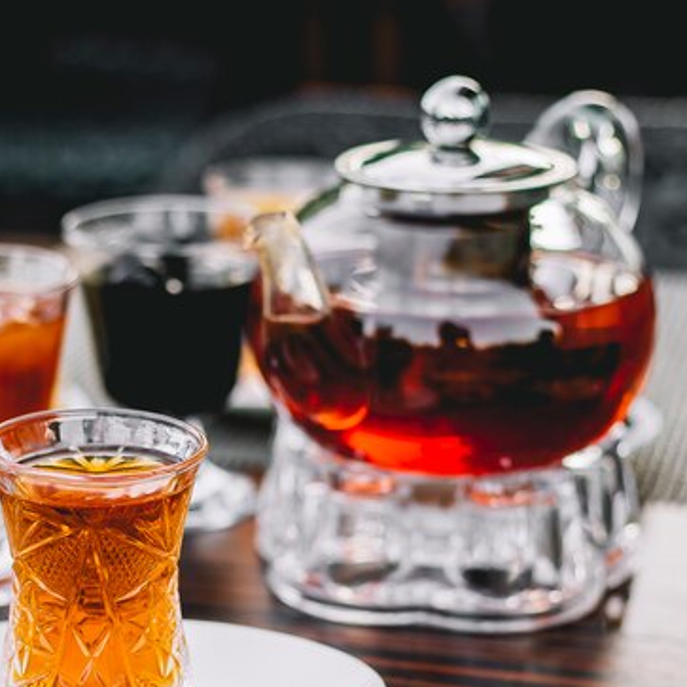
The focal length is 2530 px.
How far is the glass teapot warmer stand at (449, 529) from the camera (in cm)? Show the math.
Edge pixels: (256, 522), (639, 531)
Actual size: about 12.1 cm
Apparent size = sqrt((639 - 256)^2 + (531 - 522)^2) = 383 px
Depth = focal length * actual size / apparent size = 2530 * 12.1 / 383 = 79.9 cm
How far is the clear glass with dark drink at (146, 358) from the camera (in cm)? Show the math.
Edge pixels: (144, 196), (203, 533)
Actual size: about 12.0 cm
Apparent size = sqrt((203 - 144)^2 + (533 - 196)^2) = 342 px
Depth = focal length * actual size / apparent size = 2530 * 12.0 / 342 = 88.8 cm
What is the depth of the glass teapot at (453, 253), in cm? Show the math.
Edge pixels: (338, 156), (567, 459)
Actual size: about 11.7 cm
Apparent size = sqrt((567 - 338)^2 + (459 - 156)^2) = 380 px
Depth = focal length * actual size / apparent size = 2530 * 11.7 / 380 = 77.9 cm
